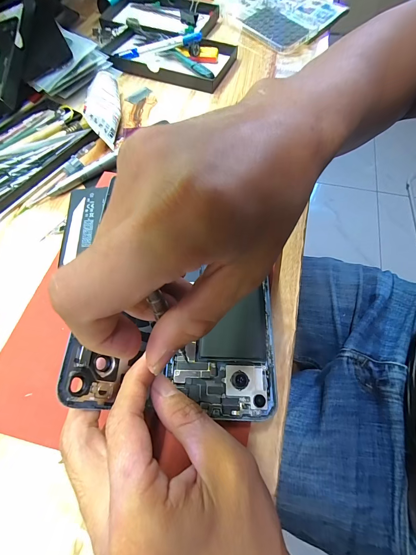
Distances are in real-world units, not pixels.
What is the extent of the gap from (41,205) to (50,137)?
3.41 inches

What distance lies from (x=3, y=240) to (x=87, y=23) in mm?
445

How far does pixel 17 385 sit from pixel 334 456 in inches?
13.09

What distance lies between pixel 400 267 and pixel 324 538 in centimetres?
118.6

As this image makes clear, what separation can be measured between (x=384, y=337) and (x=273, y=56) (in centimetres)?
44.7

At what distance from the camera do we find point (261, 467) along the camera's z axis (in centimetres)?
17.8

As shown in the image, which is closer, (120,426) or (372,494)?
(120,426)

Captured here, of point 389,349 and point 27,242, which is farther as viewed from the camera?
point 389,349

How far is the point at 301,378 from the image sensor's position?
15.72 inches

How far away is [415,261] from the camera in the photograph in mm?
1155

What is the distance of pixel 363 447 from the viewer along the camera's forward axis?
0.309m

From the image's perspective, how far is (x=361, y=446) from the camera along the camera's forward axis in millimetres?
310

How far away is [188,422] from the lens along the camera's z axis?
14.1 centimetres

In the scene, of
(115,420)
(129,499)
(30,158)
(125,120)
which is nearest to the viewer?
(129,499)

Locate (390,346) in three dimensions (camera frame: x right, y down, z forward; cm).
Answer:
(24.0, 9.1, 35.3)

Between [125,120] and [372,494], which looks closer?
[372,494]

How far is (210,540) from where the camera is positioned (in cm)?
10.7

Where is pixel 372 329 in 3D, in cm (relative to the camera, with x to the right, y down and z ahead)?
(22.9, 7.2, 37.3)

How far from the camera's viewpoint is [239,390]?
185mm

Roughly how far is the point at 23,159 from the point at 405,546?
0.568 meters

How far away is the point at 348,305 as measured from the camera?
1.309 feet

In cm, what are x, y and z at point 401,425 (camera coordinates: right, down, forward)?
(21.5, 16.4, 29.8)

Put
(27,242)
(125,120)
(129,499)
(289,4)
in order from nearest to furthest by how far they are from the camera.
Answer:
(129,499) → (27,242) → (125,120) → (289,4)
